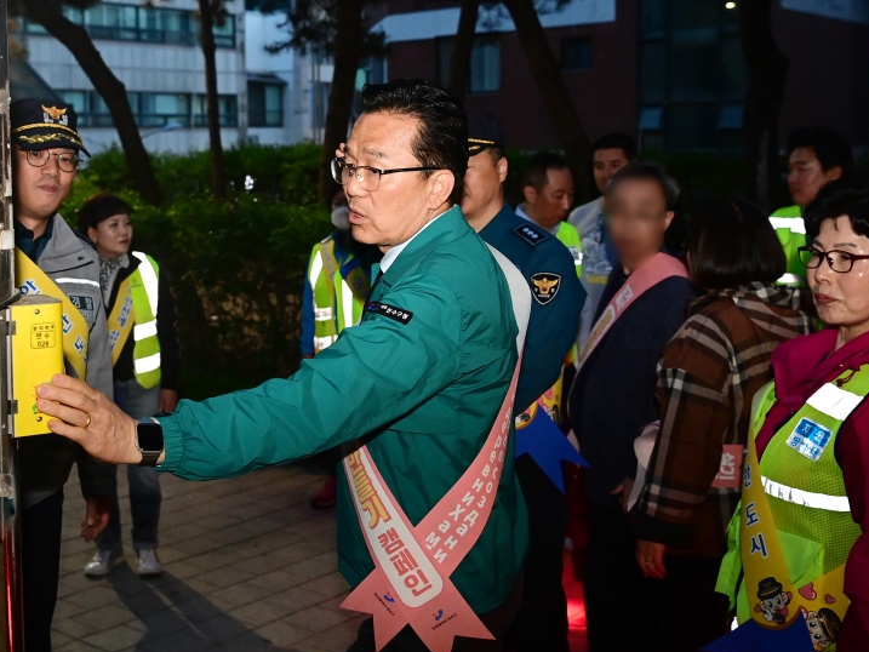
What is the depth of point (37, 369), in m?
2.22
